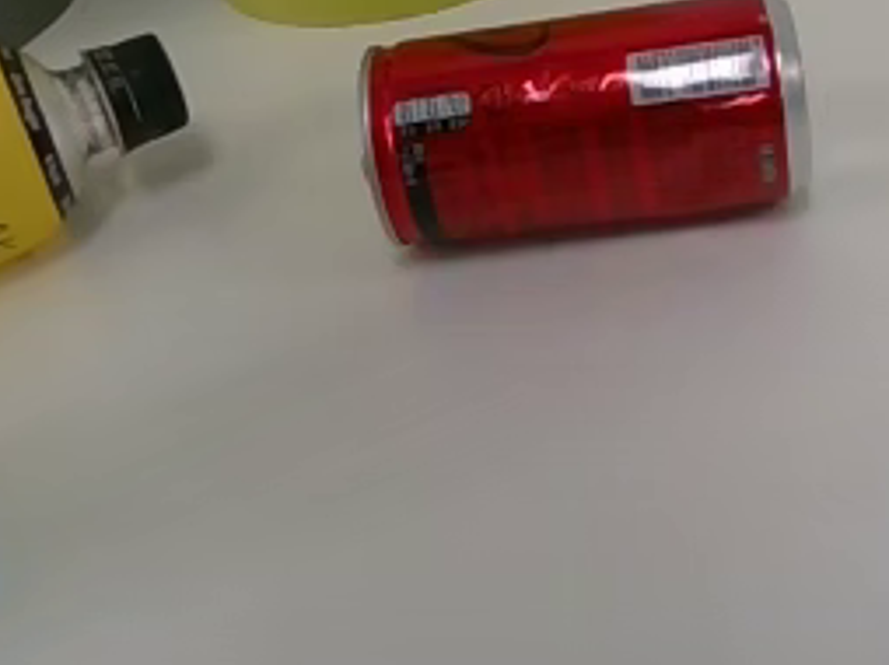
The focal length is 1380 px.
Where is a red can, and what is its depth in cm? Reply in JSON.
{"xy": [701, 106], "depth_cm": 31.9}
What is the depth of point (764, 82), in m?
0.317
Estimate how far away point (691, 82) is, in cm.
32.0
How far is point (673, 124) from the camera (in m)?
0.321
